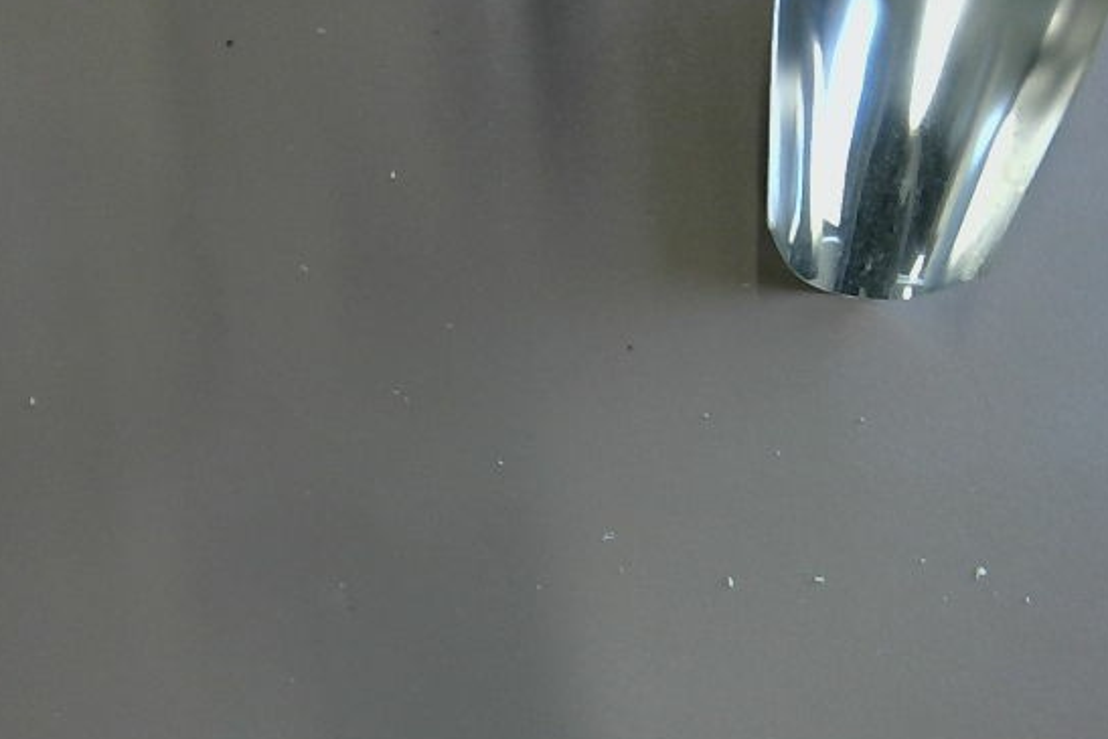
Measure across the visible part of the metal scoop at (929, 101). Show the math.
Physical size ≈ 8.7 cm
Opposite edges: (772, 97), (1066, 106)
Size in the image = √((1066 − 772)² + (106 − 97)²) = 294 px
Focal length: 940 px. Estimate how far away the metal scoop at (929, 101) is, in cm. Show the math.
Depth = focal length × physical size / size in the image = 940 × 8.7 / 294 = 27.8 cm
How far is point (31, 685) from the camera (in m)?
0.320
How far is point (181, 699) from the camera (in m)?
0.319
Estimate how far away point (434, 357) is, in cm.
31.5
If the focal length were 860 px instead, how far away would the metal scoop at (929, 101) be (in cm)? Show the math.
Depth = focal length × physical size / size in the image = 860 × 8.7 / 294 = 25.4 cm
